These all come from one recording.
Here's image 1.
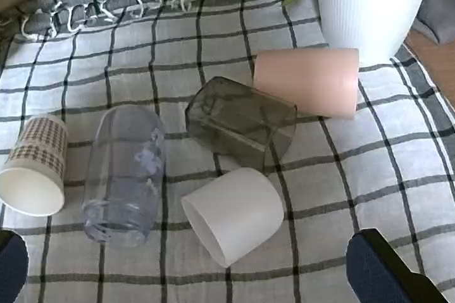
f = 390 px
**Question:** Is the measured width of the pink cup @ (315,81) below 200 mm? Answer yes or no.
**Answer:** yes

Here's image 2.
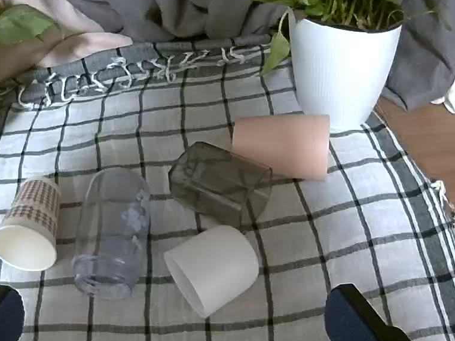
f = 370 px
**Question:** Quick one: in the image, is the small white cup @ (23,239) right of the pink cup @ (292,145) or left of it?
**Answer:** left

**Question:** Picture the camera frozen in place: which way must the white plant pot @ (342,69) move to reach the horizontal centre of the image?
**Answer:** left

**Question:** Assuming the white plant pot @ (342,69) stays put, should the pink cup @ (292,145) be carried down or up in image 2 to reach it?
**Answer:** up

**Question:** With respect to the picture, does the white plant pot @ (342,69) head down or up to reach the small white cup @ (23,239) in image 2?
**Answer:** down

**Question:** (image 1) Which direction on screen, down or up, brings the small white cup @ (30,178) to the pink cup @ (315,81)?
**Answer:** up

